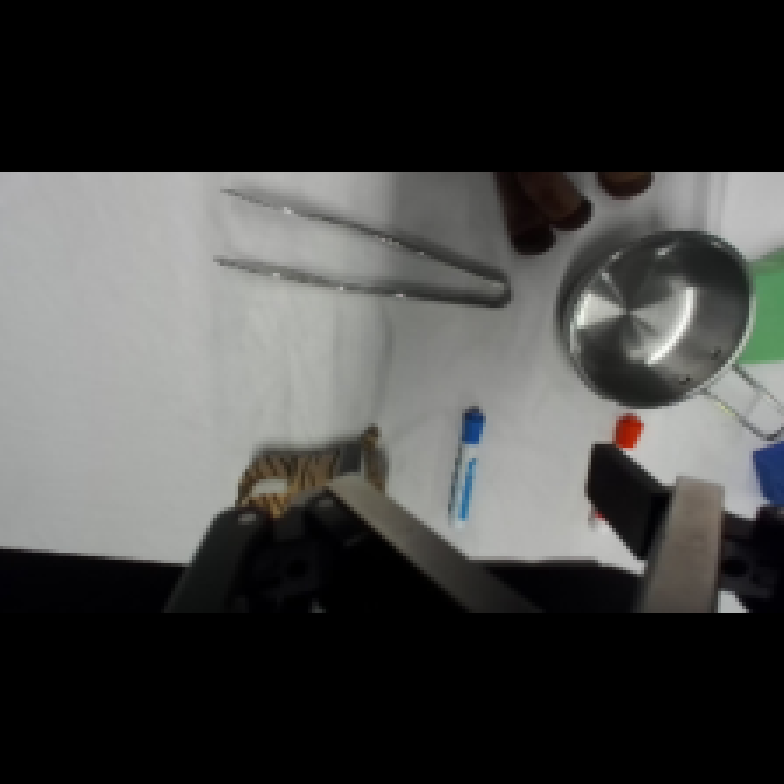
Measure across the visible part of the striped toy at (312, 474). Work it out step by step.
True size ≈ 13.1 cm
Endpoints: (240, 489), (384, 460)
Size in the image = √((384 - 240)² + (489 - 460)²) = 147 px
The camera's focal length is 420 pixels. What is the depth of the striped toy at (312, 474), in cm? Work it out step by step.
Depth = focal length × true size / size in the image = 420 × 13.1 / 147 = 37.4 cm
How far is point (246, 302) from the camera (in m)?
0.358
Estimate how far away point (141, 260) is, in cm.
34.7
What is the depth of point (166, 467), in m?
0.420
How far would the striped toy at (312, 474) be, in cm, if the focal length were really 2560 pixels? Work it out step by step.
Depth = focal length × true size / size in the image = 2560 × 13.1 / 147 = 228.1 cm
